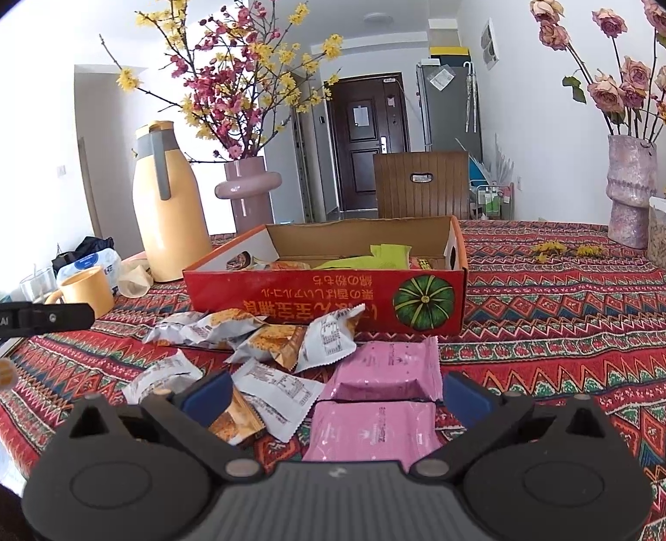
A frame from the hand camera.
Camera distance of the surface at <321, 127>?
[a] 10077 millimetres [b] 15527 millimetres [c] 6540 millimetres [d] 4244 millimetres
d

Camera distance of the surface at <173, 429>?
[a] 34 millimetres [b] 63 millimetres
b

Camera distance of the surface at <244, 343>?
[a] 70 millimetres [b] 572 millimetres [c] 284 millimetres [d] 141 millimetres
c

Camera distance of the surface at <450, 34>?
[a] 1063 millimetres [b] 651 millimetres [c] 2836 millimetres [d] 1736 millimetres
c

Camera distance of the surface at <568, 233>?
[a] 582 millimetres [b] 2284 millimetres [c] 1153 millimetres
a

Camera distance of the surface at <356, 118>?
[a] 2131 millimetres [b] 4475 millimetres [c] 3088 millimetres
b

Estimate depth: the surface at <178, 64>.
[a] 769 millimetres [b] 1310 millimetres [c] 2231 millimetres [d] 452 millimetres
d

